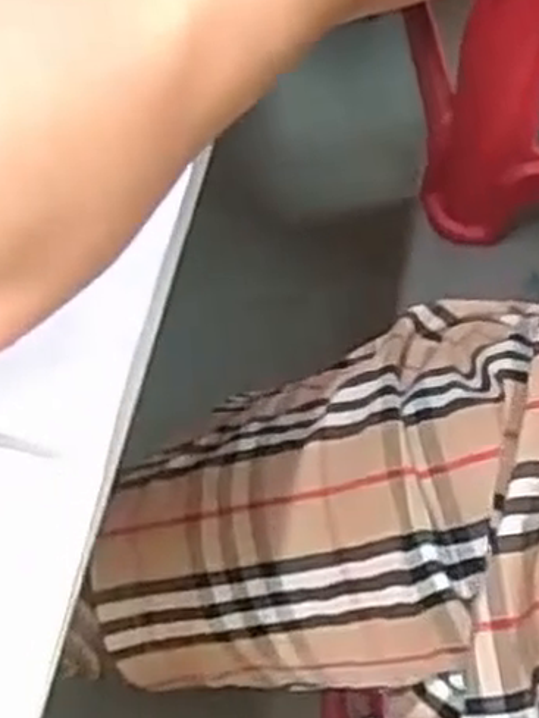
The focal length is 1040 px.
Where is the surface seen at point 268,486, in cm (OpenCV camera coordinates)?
(0.0, 5.5, 48.6)

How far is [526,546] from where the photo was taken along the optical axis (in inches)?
16.58

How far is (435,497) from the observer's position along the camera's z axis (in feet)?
1.49

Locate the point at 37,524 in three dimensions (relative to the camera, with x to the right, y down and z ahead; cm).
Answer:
(-5.8, 4.0, 27.8)

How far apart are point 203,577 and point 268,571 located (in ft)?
0.10

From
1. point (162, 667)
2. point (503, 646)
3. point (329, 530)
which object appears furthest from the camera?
point (162, 667)

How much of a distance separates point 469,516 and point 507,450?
31 millimetres

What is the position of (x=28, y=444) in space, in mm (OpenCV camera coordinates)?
(-62, 21, 279)

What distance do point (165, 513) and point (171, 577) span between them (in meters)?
0.03

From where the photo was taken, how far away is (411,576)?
46.0cm

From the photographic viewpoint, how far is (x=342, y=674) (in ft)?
1.65

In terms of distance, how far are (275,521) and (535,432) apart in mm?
122

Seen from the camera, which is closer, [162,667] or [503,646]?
[503,646]

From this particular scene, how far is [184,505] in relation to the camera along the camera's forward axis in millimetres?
503

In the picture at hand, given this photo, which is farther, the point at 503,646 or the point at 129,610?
the point at 129,610

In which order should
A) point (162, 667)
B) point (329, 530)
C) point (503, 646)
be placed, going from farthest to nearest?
point (162, 667)
point (329, 530)
point (503, 646)

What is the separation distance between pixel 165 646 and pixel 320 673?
7.2 cm

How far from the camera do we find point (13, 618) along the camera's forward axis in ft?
0.90

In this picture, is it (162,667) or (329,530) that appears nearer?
(329,530)

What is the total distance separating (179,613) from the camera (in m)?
0.50

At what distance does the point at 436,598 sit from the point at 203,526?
0.11m

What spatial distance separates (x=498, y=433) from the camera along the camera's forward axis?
1.504 feet

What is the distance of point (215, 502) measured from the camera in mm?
496
